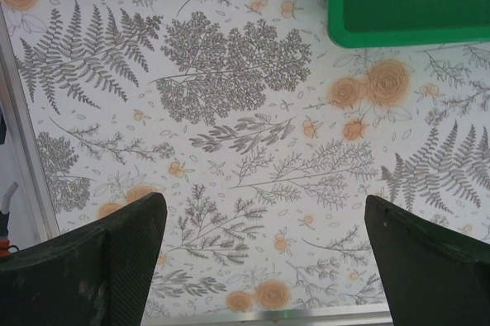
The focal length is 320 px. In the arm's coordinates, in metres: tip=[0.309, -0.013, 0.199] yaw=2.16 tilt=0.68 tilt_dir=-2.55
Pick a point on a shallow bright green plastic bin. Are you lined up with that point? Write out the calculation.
Shallow bright green plastic bin: at (384, 2)
Going straight down, the gripper lands at: (266, 142)
Gap right in the image ≈ 0.111 m
Gap up in the image ≈ 0.132 m
Image right, in the arm's axes = (cos(yaw), sin(yaw)) = (cos(2.16), sin(2.16)) = (-0.556, 0.831)
Image up, in the arm's axes = (-sin(yaw), cos(yaw)) = (-0.831, -0.556)
Move = gap right * image right + gap up * image up = 0.111 * (-0.556, 0.831) + 0.132 * (-0.831, -0.556) = (-0.171, 0.019) m
Target = tip + move = (0.309, -0.013) + (-0.171, 0.019) = (0.138, 0.006) m
Length of the move = sqrt((-0.171)^2 + 0.019^2) = 0.172 m
Lined up (within 0.02 m)? 0.172 >= 0.02, so no
